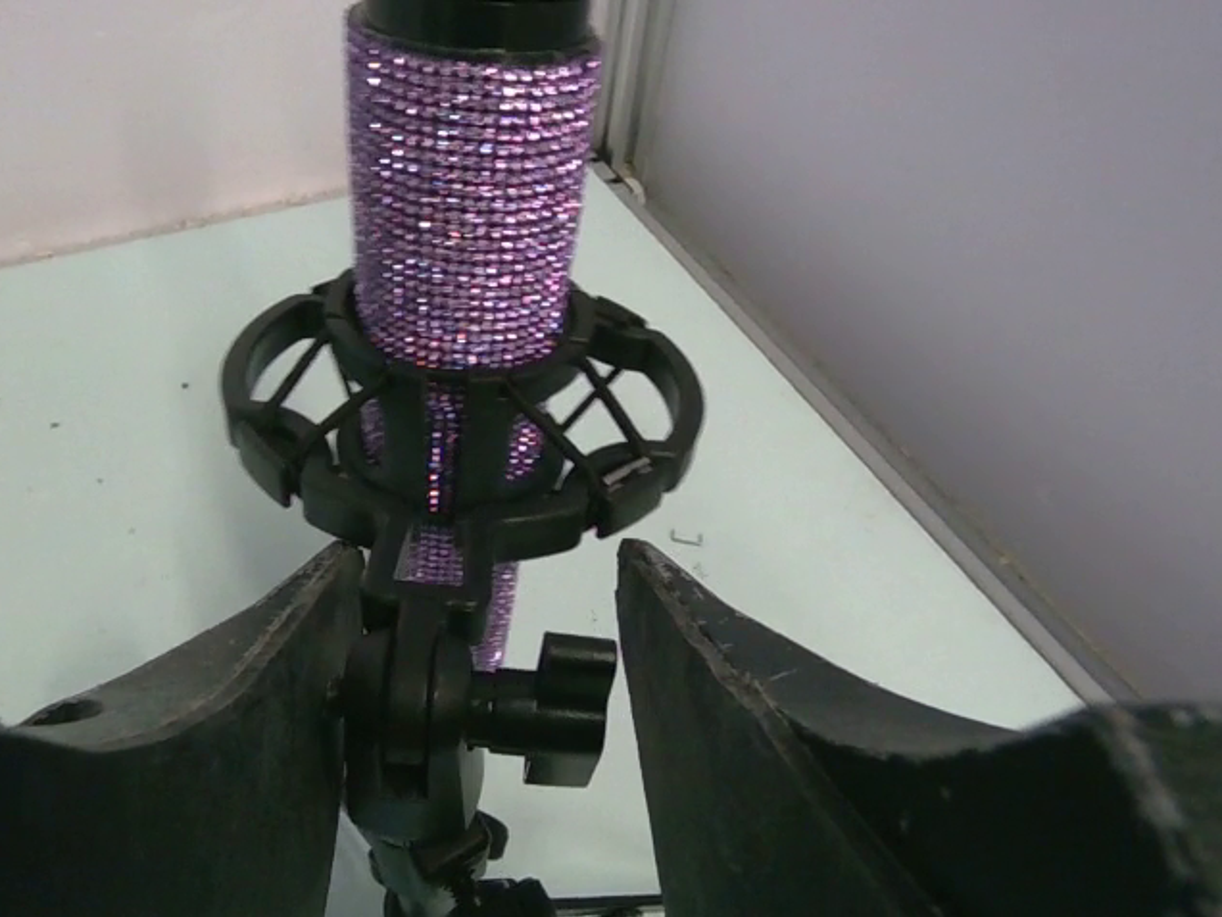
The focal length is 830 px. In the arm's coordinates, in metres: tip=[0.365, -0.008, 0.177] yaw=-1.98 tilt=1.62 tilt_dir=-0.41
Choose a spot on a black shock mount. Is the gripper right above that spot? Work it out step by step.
Black shock mount: pixel (464, 433)
Going straight down, the gripper lands at: (490, 560)
Gap right in the image ≈ -0.005 m
Gap up in the image ≈ 0.016 m
Image right, in the arm's axes = (cos(yaw), sin(yaw)) = (cos(-1.98), sin(-1.98)) = (-0.398, -0.917)
Image up, in the arm's axes = (-sin(yaw), cos(yaw)) = (0.917, -0.398)
Move = gap right * image right + gap up * image up = -0.005 * (-0.398, -0.917) + 0.016 * (0.917, -0.398) = (0.017, -0.002) m
Goal = tip + move = (0.365, -0.008) + (0.017, -0.002) = (0.382, -0.010) m
Length of the move = sqrt(0.017^2 + (-0.002)^2) = 0.017 m
Lined up (within 0.02 m)? 0.017 < 0.02, so yes
